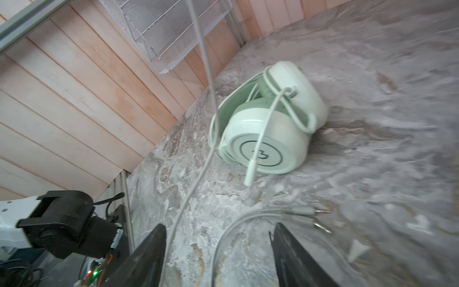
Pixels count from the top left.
What vertical direction in the picture is the mint-green headphones located at column 266, row 139 from the plugs located at column 305, row 211, up or down? Answer in JSON.

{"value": "up"}

Would you say the plugs located at column 305, row 211 sits to the left of the gripper? Answer in JSON.

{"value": false}

If the gripper moves 4 cm forward, will its fingertips overshoot the plugs located at column 305, row 211? Answer in JSON.

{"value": false}

Can you tell me which way the gripper should slide sideways to line up with the mint-green headphones located at column 266, row 139? Answer in JSON.

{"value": "right"}

